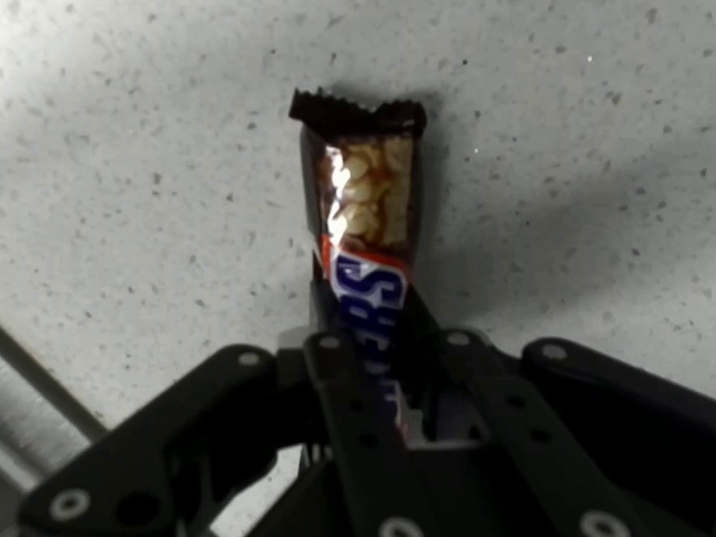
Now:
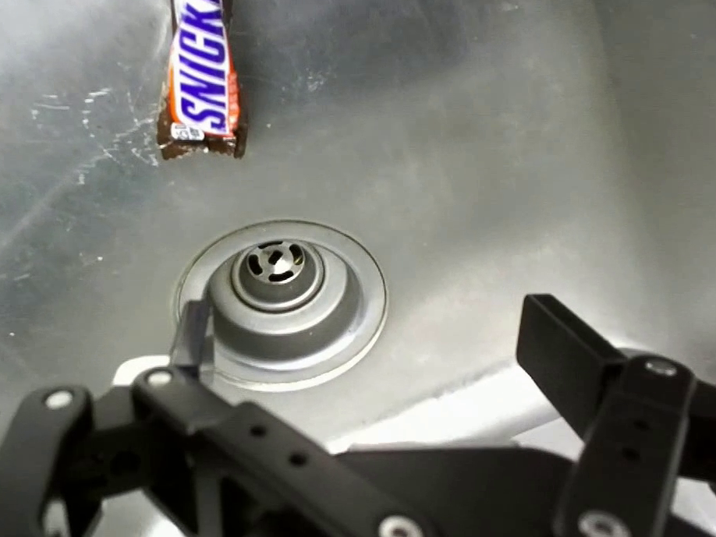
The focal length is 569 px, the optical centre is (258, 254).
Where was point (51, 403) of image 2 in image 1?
on the gripper
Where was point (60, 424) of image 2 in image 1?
on the gripper
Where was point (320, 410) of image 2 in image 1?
out of view
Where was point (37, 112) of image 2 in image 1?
out of view
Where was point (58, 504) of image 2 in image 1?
on the gripper
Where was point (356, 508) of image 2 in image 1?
on the gripper
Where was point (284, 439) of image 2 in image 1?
on the gripper
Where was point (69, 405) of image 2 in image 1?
on the gripper
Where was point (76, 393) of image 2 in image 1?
on the gripper
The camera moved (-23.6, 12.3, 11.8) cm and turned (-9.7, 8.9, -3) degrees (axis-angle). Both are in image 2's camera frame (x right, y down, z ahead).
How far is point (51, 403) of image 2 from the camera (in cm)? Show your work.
Same point in image 1: it moves with the camera, so can't triangulate
Estimated depth: about 10.6 cm
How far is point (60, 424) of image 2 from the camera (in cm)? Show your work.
Same point in image 1: it moves with the camera, so can't triangulate
Estimated depth: about 9.9 cm
